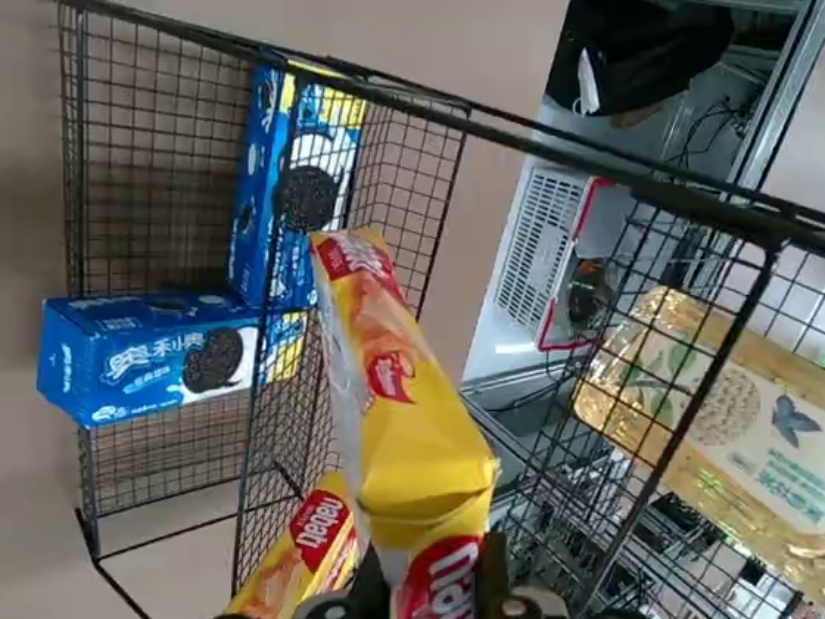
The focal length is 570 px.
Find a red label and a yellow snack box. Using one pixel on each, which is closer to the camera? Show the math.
Red label: pixel (318, 519), depth: about 39.5 cm
Yellow snack box: pixel (420, 464), depth: about 11.7 cm
Depths: 11.7 < 39.5
Closer to the camera: yellow snack box
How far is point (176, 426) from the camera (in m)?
0.502
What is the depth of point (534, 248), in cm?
156.7
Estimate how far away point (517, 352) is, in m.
1.914
